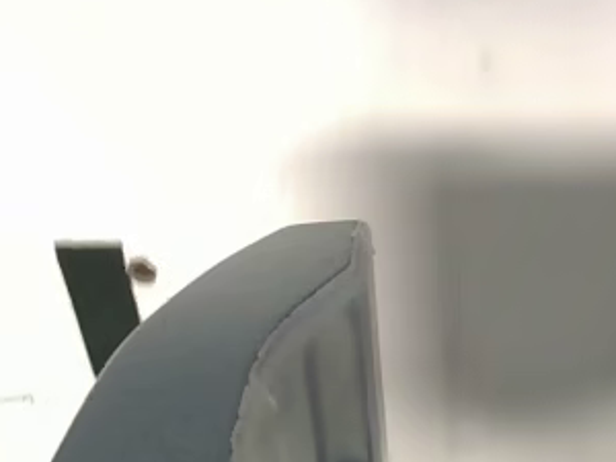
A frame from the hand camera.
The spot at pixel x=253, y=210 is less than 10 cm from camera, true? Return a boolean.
False
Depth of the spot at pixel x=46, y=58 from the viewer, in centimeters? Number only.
20.5
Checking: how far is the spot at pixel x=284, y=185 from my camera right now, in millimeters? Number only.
213
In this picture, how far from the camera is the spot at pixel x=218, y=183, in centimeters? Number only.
21.6
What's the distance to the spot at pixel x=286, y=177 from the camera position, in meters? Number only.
0.212
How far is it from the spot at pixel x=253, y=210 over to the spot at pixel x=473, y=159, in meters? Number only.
0.060
